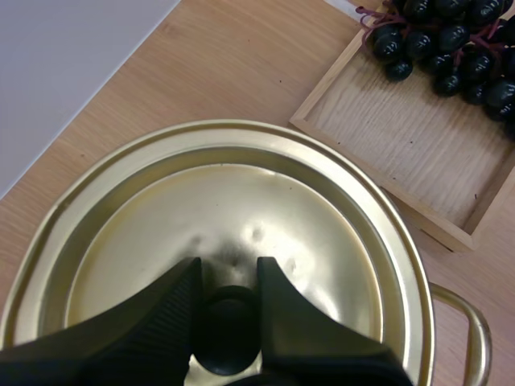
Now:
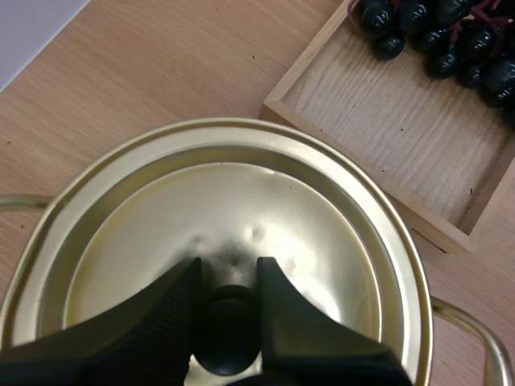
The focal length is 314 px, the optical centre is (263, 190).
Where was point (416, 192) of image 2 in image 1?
[424, 197]
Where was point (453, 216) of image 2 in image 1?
[458, 219]
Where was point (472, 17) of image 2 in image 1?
[473, 43]
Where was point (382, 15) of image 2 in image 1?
[391, 45]
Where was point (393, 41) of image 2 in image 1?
[403, 65]
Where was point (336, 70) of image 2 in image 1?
[353, 91]
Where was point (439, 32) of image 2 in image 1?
[444, 56]
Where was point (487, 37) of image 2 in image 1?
[486, 61]
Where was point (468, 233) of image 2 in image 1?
[471, 233]
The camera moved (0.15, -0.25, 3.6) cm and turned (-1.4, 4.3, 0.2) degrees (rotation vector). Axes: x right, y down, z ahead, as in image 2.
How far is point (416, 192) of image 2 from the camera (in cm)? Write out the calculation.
Match in image 1: (424, 197)
Lens distortion: small
With the camera's turn undone = (424, 197) rotated by (1.4, -4.3, -0.2) degrees = (395, 189)
Parallax in x = 395 − 416 = -21 px
Pixels from centre = 395 − 263 = 132 px
Depth = (focal length × move right − pixels from centre × move ahead) ÷ parallax = (314 × 0.15 − 132 × 3.6) ÷ (-21) = (47.1 − 475.2) ÷ (-21) = -428.1 ÷ (-21) = 20.4 cm
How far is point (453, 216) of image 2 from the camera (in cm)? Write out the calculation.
Match in image 1: (458, 219)
Lens distortion: small
With the camera's turn undone = (458, 219) rotated by (1.4, -4.3, -0.2) degrees = (427, 210)
Parallax in x = 427 − 453 = -26 px
Pixels from centre = 427 − 263 = 164 px
Depth = (focal length × move right − pixels from centre × move ahead) ÷ parallax = (314 × 0.15 − 164 × 3.6) ÷ (-26) = (47.1 − 590.4) ÷ (-26) = -543.3 ÷ (-26) = 20.9 cm
